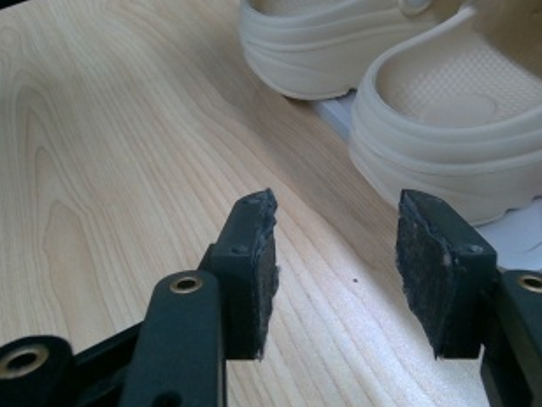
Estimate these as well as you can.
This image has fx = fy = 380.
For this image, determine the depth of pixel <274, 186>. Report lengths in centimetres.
~22.2 cm
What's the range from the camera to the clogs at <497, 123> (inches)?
~5.3 in
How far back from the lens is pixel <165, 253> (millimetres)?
~209 mm
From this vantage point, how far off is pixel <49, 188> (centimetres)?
~25.5 cm
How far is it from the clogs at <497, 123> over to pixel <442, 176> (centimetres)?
~2.7 cm
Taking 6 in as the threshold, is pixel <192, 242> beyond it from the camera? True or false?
true
